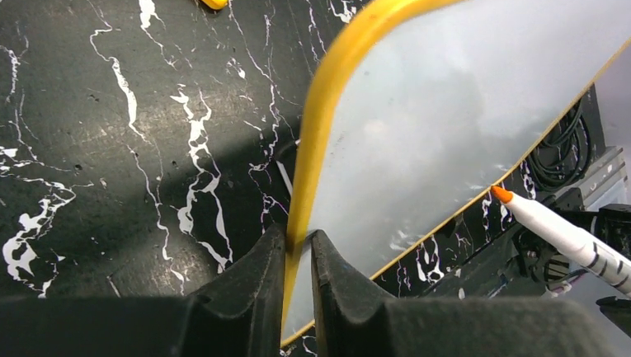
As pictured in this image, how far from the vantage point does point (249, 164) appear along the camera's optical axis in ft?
1.001

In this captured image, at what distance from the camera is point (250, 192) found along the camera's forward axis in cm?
30.5

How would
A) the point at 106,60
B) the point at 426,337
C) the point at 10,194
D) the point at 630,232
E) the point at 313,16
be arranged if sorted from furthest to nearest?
the point at 630,232, the point at 313,16, the point at 106,60, the point at 10,194, the point at 426,337

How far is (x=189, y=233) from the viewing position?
0.276 meters

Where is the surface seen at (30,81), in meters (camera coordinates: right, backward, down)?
(-0.186, -0.225, -0.064)

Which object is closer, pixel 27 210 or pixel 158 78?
pixel 27 210

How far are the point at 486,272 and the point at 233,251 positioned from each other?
0.359 metres

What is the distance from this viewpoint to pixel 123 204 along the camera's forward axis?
25.2 centimetres

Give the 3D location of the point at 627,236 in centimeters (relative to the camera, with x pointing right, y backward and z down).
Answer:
(38.9, -45.2, 7.2)

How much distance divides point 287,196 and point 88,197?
0.513 feet

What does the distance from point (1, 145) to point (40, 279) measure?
0.292 ft

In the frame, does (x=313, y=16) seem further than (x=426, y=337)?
Yes

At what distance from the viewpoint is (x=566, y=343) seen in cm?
3.1

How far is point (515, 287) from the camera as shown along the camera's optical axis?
1.686ft

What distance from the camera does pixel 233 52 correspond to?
301 mm

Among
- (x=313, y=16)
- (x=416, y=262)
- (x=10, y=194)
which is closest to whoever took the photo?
(x=10, y=194)

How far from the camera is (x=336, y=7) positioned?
360 millimetres

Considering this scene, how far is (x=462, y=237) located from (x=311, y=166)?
0.404 m

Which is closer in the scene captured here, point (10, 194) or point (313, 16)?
point (10, 194)

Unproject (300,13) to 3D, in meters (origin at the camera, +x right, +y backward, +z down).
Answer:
(-0.014, -0.337, -0.154)

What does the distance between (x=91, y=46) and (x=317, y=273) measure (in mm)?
248

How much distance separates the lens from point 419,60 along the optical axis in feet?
0.346

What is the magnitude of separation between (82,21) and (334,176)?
23.4cm
